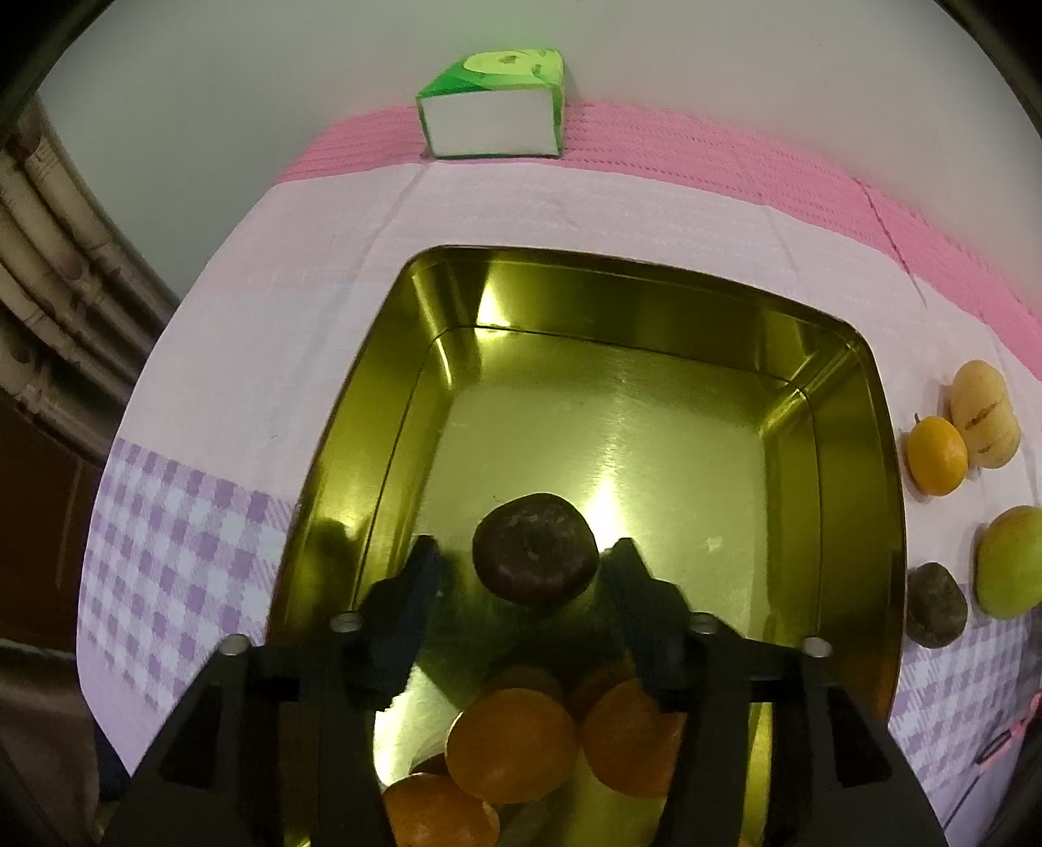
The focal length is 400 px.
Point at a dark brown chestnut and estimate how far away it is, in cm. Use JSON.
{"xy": [535, 558], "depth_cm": 10.7}
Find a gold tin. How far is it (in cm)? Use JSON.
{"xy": [841, 417], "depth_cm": 12.1}
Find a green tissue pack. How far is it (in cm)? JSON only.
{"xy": [495, 105], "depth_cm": 19.4}
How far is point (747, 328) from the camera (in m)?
0.128
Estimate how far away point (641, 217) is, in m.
0.200
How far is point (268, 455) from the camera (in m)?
0.151
